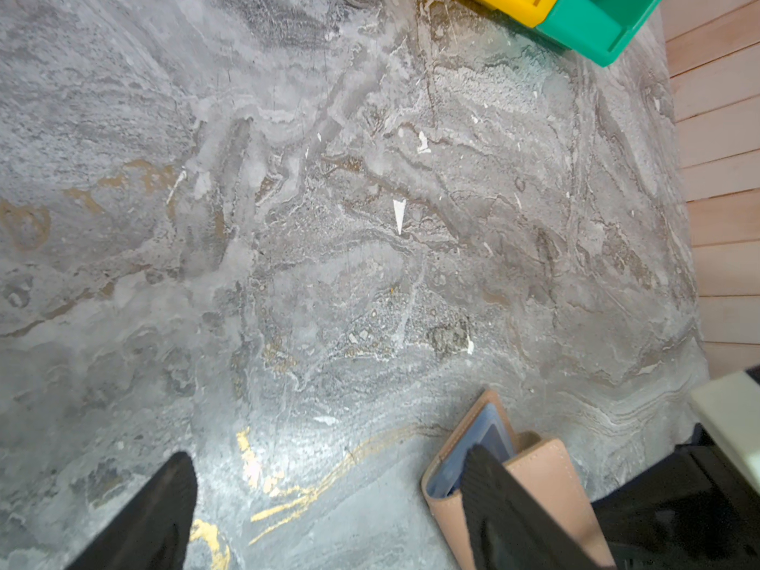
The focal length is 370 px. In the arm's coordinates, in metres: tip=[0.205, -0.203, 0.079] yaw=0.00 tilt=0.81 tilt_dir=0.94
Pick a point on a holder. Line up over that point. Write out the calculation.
Holder: at (546, 482)
Spot straight below the gripper: (234, 416)
Error right in the image ≈ 0.144 m
Error up in the image ≈ -0.039 m
Image right, in the arm's axes = (cos(yaw), sin(yaw)) = (cos(0.00), sin(0.00)) = (1.000, 0.000)
Image up, in the arm's axes = (-sin(yaw), cos(yaw)) = (0.000, 1.000)
Move = error right * image right + error up * image up = 0.144 * (1.000, 0.000) + (-0.039) * (0.000, 1.000) = (0.144, -0.039) m
Target = tip + move = (0.205, -0.203) + (0.144, -0.039) = (0.349, -0.242) m
Distance to move = sqrt(0.144^2 + (-0.039)^2) = 0.149 m
Lined up already (within 0.02 m)? 0.149 >= 0.02, so no
